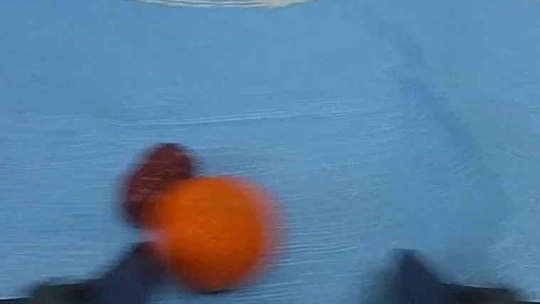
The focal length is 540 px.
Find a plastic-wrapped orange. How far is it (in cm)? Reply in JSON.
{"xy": [213, 225], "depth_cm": 13.7}
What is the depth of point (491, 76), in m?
0.27
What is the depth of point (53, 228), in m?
0.17
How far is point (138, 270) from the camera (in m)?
0.12
